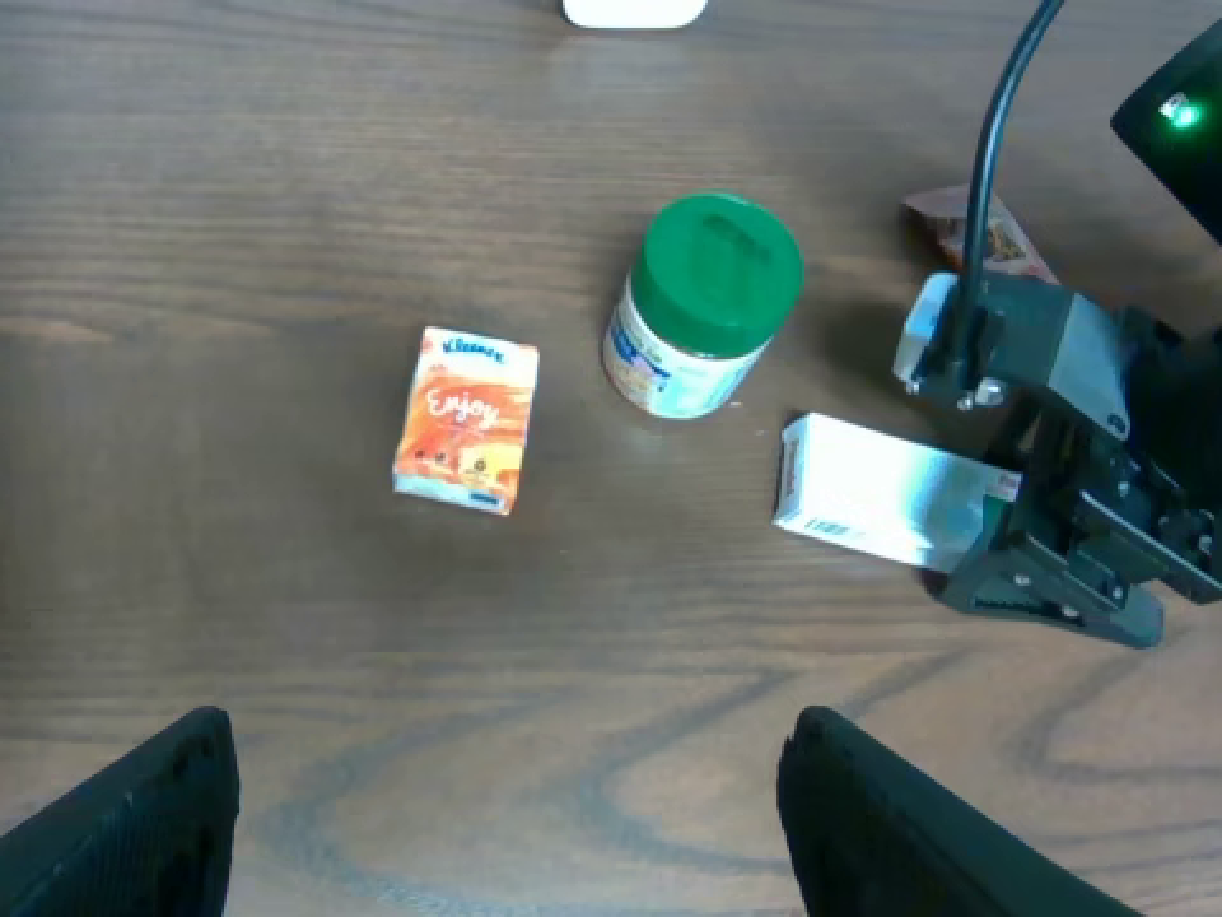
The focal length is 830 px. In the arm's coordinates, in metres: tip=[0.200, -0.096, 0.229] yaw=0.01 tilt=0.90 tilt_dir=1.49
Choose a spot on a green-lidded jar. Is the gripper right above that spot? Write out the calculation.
Green-lidded jar: pixel (716, 278)
Spot straight below the gripper: (426, 819)
Error right in the picture ≈ 0.101 m
Error up in the picture ≈ 0.194 m
Picture right, in the arm's axes = (cos(yaw), sin(yaw)) = (cos(0.01), sin(0.01)) = (1.000, 0.010)
Picture up, in the arm's axes = (-sin(yaw), cos(yaw)) = (-0.010, 1.000)
Move = error right × picture right + error up × picture up = 0.101 × (1.000, 0.010) + 0.194 × (-0.010, 1.000) = (0.099, 0.195) m
Target = tip + move = (0.200, -0.096) + (0.099, 0.195) = (0.299, 0.099) m
Distance to move = √(0.099² + 0.195²) = 0.219 m
Lined up (within 0.02 m)? 0.219 ≥ 0.02, so no
